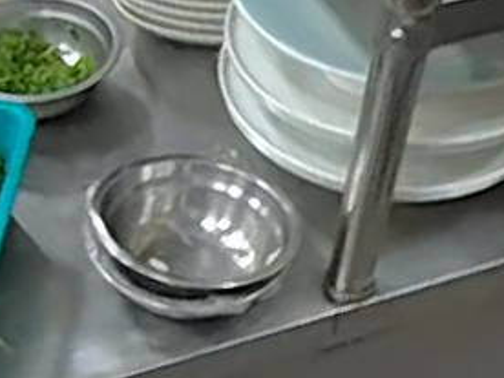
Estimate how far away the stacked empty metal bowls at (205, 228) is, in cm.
91.3
